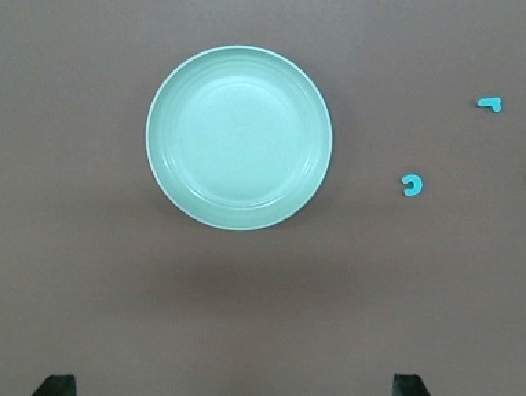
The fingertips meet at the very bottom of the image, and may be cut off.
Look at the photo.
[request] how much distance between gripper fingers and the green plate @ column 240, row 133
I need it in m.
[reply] 0.438
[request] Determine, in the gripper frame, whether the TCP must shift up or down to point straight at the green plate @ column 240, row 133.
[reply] up
